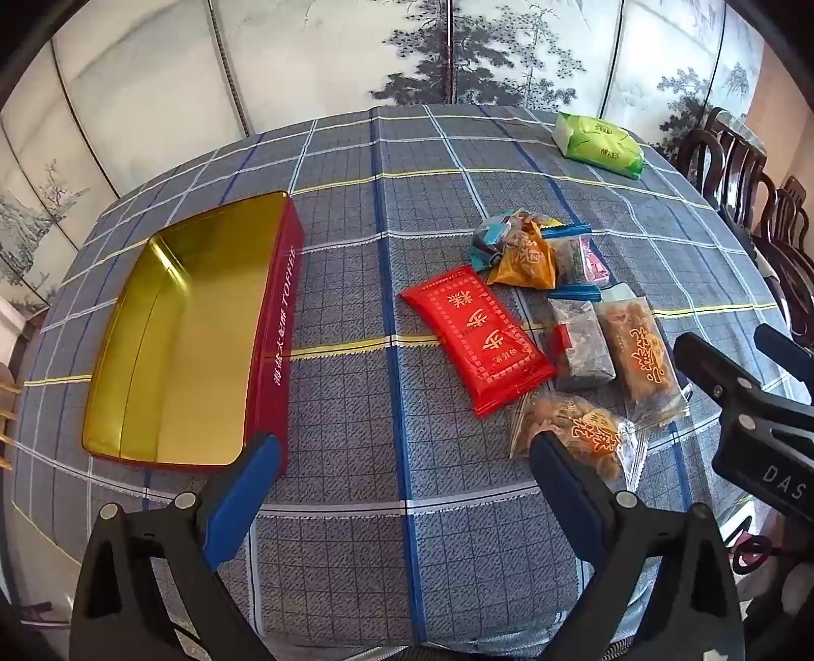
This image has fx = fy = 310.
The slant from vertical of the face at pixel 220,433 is 89°.
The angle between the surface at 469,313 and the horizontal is 2°.
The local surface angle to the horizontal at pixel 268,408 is 89°.
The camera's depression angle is 58°.
